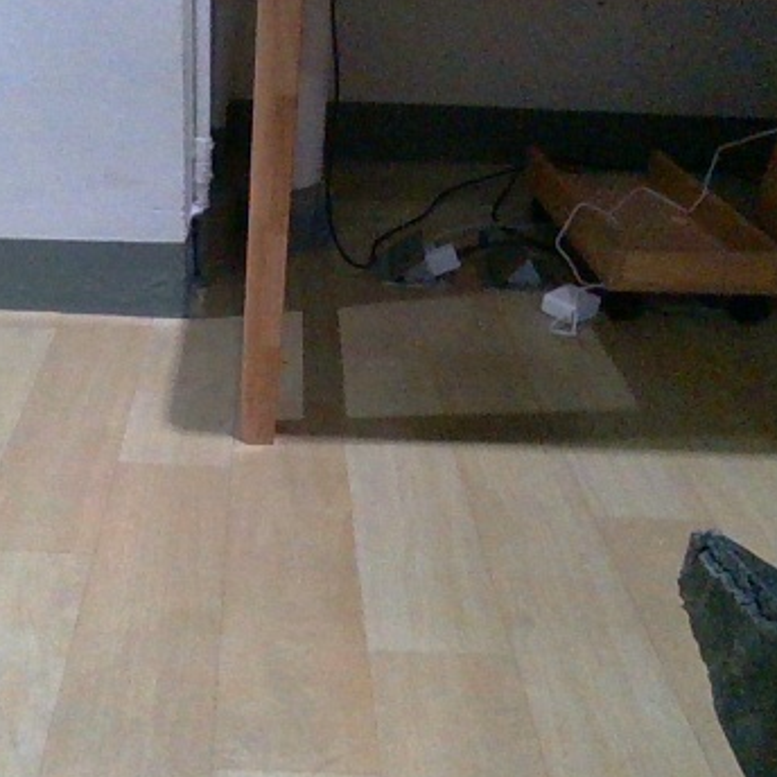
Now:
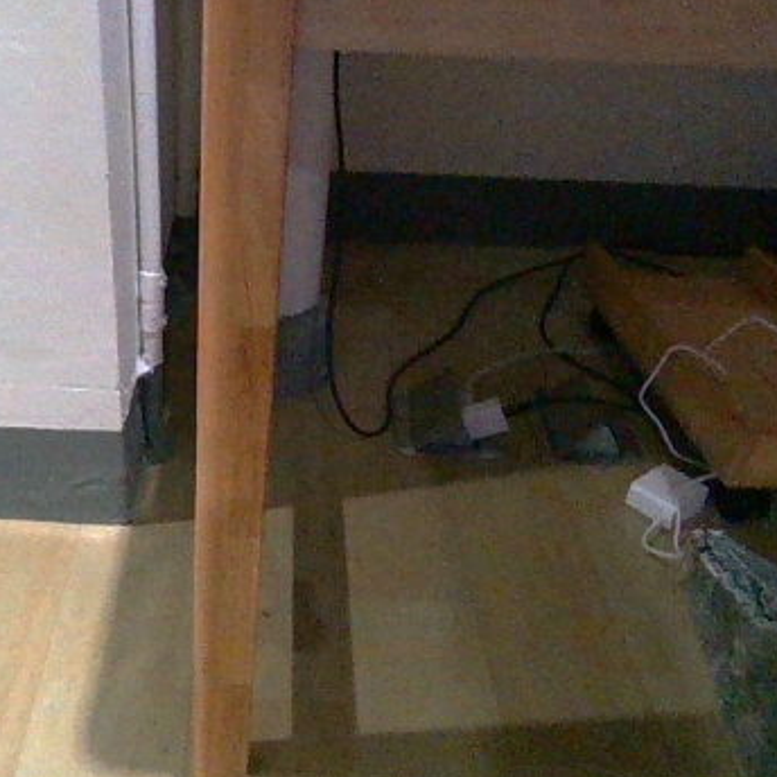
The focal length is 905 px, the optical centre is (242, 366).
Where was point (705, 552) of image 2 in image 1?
on the gripper
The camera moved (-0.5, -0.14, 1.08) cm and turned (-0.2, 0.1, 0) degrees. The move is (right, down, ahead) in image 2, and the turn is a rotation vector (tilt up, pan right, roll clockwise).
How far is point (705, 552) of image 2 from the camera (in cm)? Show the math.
Same point in image 1: it moves with the camera, so can't triangulate
Estimated depth ≈ 9.8 cm
